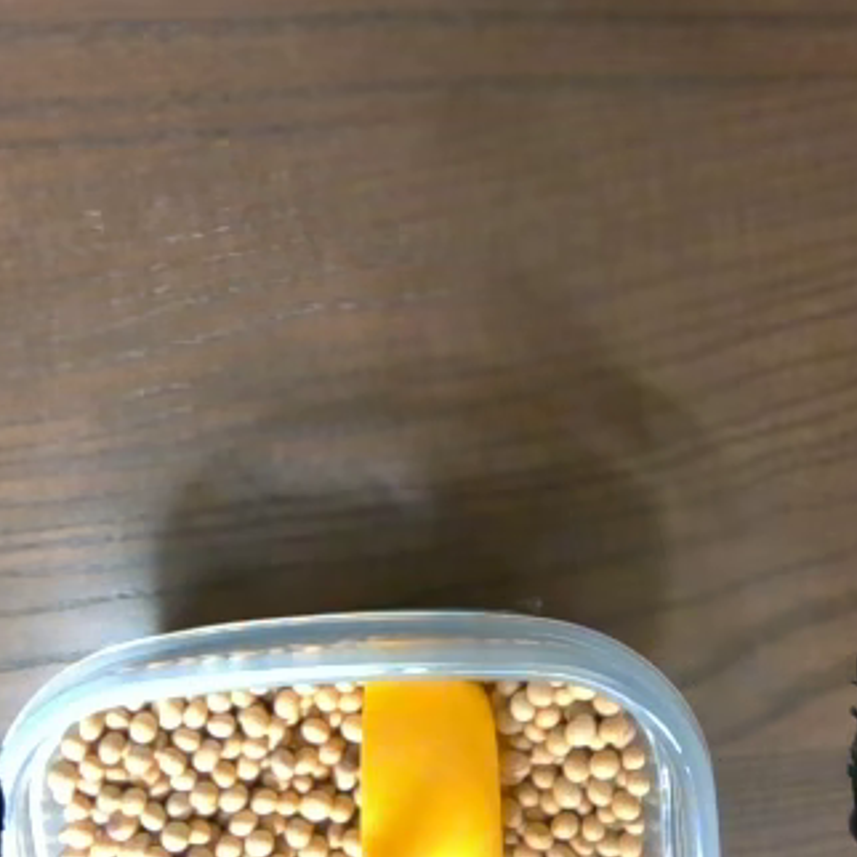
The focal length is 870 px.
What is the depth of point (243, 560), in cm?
25.3
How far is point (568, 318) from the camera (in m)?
0.24
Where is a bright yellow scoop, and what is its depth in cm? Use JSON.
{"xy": [432, 751], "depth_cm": 18.8}
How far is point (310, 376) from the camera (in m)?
0.24
